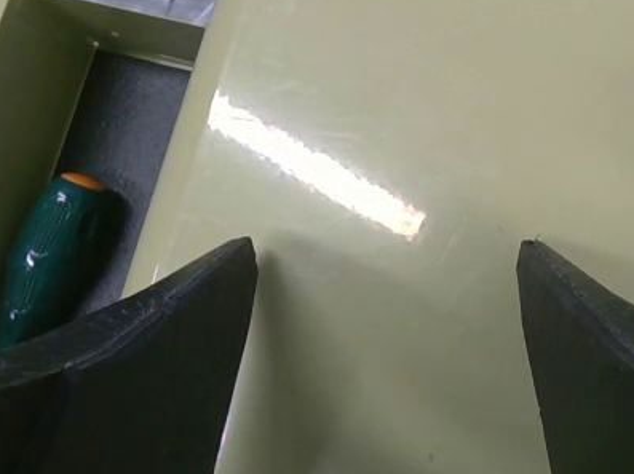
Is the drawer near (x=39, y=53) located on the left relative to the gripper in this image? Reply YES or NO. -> YES
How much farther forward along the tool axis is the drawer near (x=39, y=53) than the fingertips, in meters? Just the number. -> 0.113
